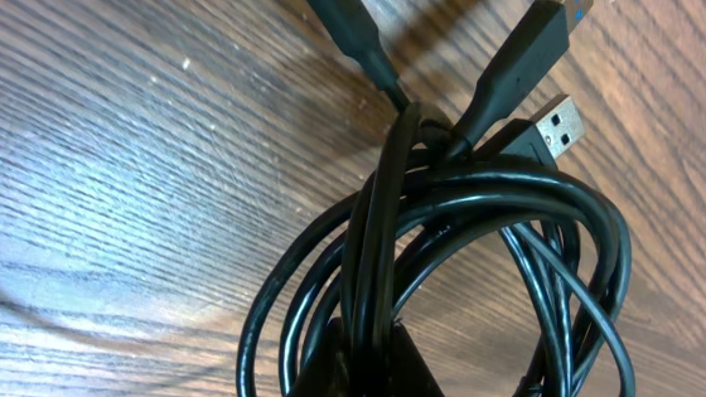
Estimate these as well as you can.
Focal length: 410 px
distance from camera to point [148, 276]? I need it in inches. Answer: approximately 6in
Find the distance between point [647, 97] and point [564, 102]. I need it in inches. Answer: approximately 3in
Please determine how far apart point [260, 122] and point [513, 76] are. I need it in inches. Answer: approximately 3in
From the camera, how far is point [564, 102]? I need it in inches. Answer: approximately 5in
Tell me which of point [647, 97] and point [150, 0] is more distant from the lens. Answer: point [647, 97]
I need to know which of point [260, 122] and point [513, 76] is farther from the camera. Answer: point [260, 122]
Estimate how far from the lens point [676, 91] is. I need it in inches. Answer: approximately 6in
